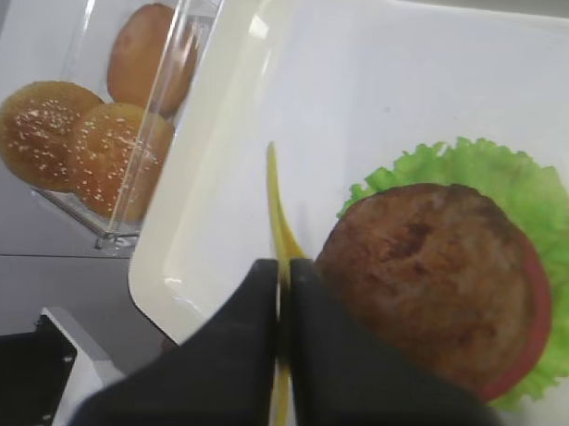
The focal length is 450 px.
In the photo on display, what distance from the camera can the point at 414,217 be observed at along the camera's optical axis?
191mm

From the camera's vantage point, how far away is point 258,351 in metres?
0.073

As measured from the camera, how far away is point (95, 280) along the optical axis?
1.236 metres

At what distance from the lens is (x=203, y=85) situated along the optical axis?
0.315 meters

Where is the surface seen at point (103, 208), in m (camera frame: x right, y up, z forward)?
(-0.135, 0.004, 0.338)

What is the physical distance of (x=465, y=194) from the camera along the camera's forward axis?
0.180 meters

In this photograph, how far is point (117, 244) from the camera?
32.2 cm

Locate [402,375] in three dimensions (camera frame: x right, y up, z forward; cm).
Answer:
(1.6, -2.3, 6.4)

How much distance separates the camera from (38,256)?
1.089 metres

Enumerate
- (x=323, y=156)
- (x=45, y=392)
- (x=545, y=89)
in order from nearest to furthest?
1. (x=545, y=89)
2. (x=323, y=156)
3. (x=45, y=392)

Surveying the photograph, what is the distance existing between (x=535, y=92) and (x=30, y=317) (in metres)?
1.229

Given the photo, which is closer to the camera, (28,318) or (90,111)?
(90,111)

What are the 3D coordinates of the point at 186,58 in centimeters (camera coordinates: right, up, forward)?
(-6.9, 10.9, 31.8)

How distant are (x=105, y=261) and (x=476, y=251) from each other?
120.2 centimetres

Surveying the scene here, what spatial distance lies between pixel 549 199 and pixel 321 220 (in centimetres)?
12.0

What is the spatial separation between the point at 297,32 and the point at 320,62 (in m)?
0.031

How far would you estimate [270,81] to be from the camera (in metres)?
0.303

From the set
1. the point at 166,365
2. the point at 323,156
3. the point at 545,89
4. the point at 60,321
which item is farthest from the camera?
the point at 60,321

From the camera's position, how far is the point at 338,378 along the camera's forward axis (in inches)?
2.48

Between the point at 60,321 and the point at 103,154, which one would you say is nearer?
the point at 103,154

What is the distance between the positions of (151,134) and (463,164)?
21.3cm

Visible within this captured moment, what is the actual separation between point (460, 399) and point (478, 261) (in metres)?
0.129

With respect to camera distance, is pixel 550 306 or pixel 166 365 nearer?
pixel 166 365
